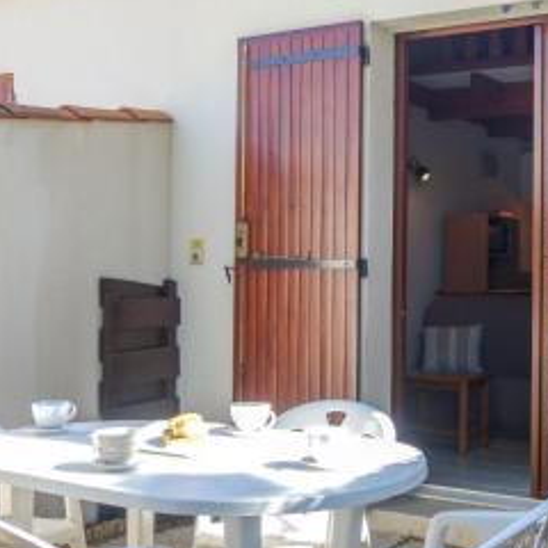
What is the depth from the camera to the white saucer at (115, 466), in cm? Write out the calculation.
Edge pixels: (94, 465), (136, 465)
Physical span across the view ≈ 11.9 cm
Span in the image = 136 − 94 = 42 px
Focal length ≈ 980 px
Depth = focal length × physical span / span in the image = 980 × 11.9 / 42 = 277.7 cm
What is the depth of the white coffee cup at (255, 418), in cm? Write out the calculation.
Edge pixels: (229, 415), (275, 415)
Physical span across the view ≈ 15.5 cm
Span in the image = 275 − 229 = 46 px
Depth = focal length × physical span / span in the image = 980 × 15.5 / 46 = 330.2 cm
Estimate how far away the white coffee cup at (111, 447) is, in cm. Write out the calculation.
Edge pixels: (92, 445), (136, 445)
Physical span across the view ≈ 12.3 cm
Span in the image = 136 − 92 = 44 px
Depth = focal length × physical span / span in the image = 980 × 12.3 / 44 = 274.0 cm
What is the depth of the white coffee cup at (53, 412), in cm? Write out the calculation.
Edge pixels: (30, 412), (76, 412)
Physical span across the view ≈ 15.8 cm
Span in the image = 76 − 30 = 46 px
Depth = focal length × physical span / span in the image = 980 × 15.8 / 46 = 336.6 cm
